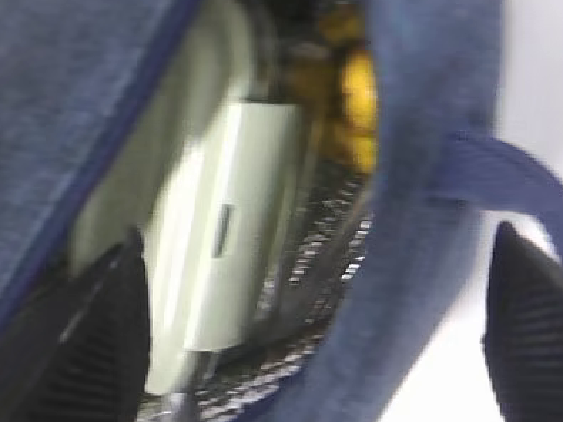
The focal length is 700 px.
box visible ... YES
